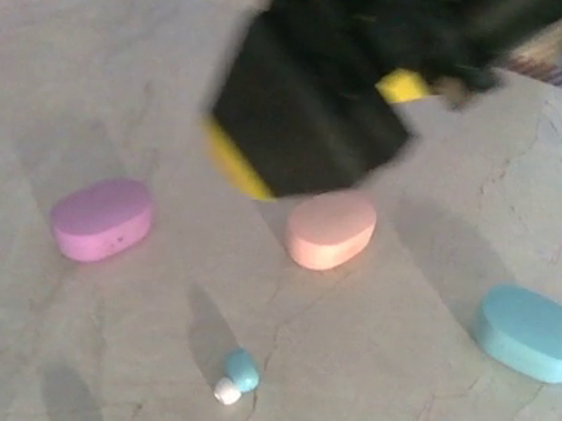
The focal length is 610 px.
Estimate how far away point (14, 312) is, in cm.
31.1
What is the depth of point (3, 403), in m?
0.272
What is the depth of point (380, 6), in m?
0.166
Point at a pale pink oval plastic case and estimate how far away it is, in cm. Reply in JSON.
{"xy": [330, 226], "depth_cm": 35.4}
